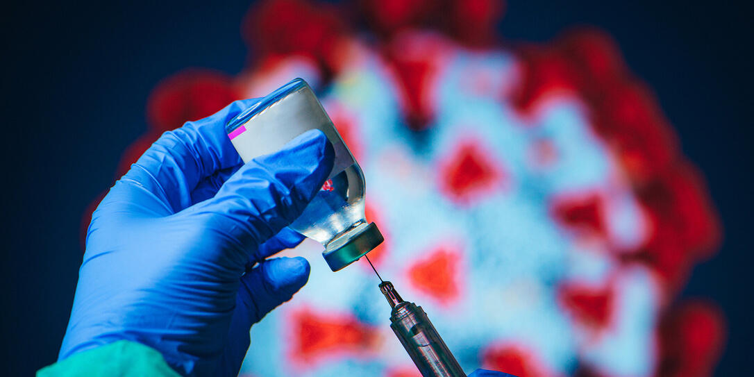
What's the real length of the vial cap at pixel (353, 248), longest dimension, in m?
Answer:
About 0.020 metres.
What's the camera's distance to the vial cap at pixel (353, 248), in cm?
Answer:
Somewhere near 15.6 centimetres.
